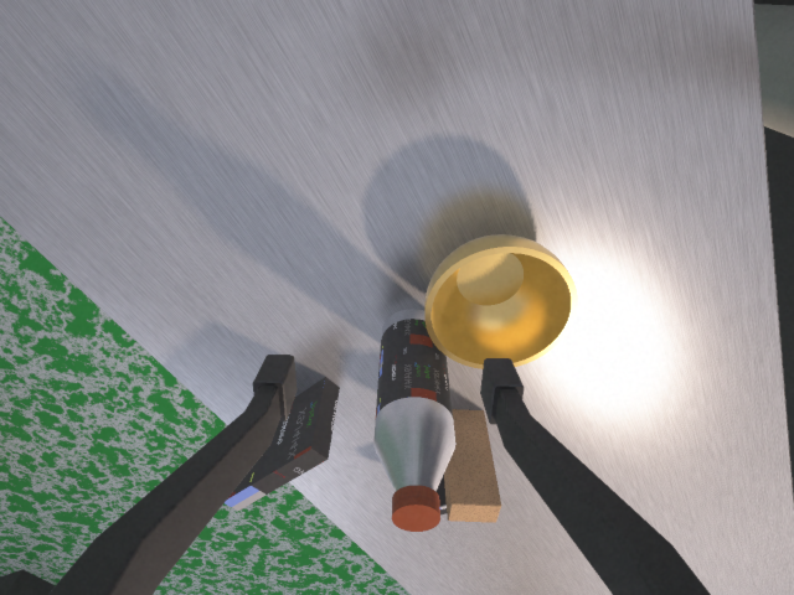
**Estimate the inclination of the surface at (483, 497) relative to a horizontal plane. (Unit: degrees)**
Around 89 degrees.

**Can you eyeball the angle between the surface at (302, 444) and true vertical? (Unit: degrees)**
Around 0 degrees.

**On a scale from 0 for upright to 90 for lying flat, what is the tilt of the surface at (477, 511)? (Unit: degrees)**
Around 89 degrees.

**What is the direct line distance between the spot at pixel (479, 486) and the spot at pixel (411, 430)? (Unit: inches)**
Around 5.8 inches.

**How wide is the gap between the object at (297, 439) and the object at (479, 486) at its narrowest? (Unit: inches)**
Around 4.4 inches.

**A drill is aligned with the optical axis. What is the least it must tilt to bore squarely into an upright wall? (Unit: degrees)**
Around 56 degrees.

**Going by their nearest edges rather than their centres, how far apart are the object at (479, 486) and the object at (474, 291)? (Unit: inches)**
Around 4.3 inches.

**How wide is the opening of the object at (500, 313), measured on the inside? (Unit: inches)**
Around 4.1 inches.

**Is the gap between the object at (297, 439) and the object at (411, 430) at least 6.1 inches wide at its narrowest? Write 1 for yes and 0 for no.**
0

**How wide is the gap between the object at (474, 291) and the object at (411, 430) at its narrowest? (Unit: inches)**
Around 0.2 inches.

